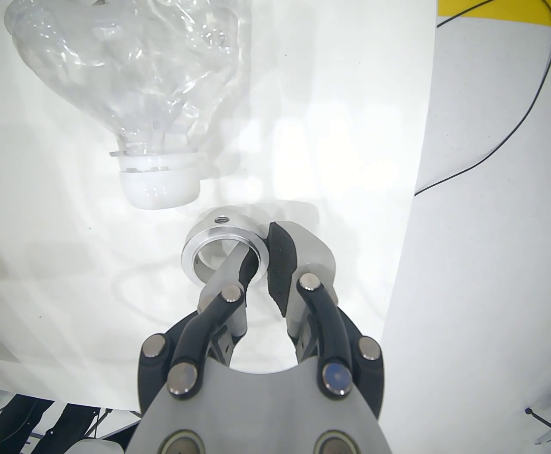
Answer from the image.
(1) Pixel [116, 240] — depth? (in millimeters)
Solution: 133 millimeters
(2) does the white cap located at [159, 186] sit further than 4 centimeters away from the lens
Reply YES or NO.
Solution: YES
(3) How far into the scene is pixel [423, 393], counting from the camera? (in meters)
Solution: 1.288 meters
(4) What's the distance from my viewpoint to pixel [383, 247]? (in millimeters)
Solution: 126 millimeters
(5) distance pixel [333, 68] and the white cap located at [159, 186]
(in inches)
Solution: 3.5 inches
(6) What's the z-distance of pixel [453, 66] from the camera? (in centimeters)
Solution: 54.2 centimeters
